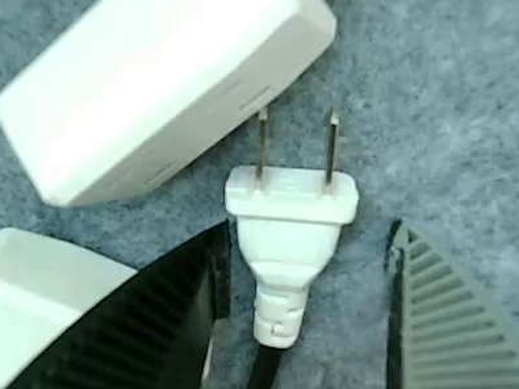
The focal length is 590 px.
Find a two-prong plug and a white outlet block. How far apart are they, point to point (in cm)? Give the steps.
Two-prong plug: at (292, 218), depth ≈ 12.7 cm
White outlet block: at (167, 51), depth ≈ 10.3 cm
Difference in the image plane ≈ 3.9 cm
Depth difference = 12.7 − 10.3 = 2.4 cm
Total distance = √(difference in the image plane² + depth difference²) = √(3.9² + 2.4²) = 4.6 cm
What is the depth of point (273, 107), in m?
0.132
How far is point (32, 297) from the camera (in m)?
0.128
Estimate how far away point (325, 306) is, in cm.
14.5
